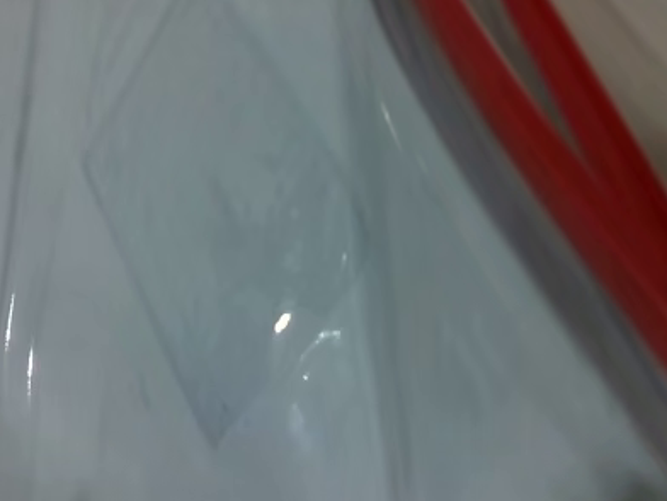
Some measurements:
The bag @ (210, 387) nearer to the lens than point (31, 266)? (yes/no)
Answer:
yes
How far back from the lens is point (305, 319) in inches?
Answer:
~8.5 in
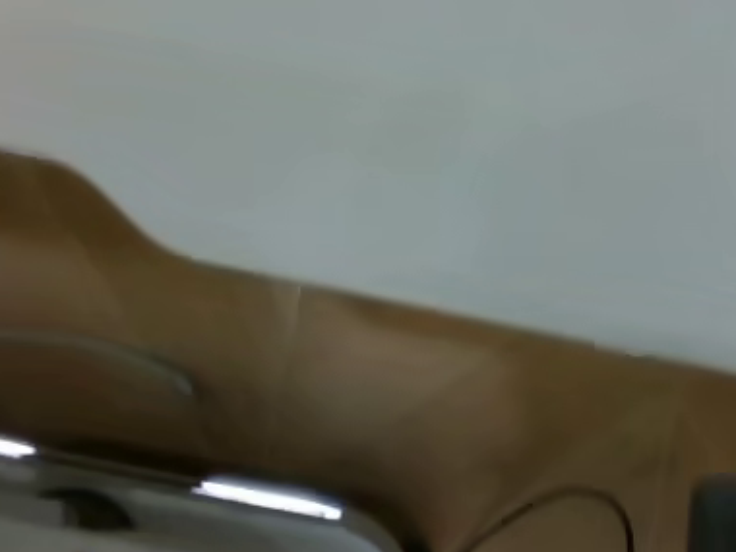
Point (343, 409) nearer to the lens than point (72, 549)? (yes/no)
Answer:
no
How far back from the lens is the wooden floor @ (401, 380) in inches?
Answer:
~45.8 in
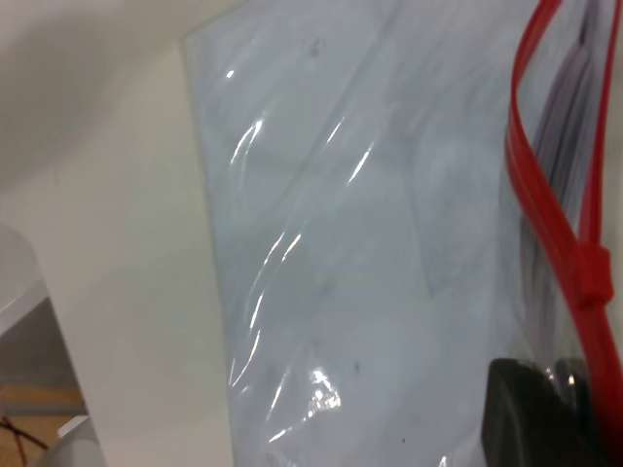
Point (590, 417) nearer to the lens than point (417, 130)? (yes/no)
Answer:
yes
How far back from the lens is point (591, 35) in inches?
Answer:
~10.2 in
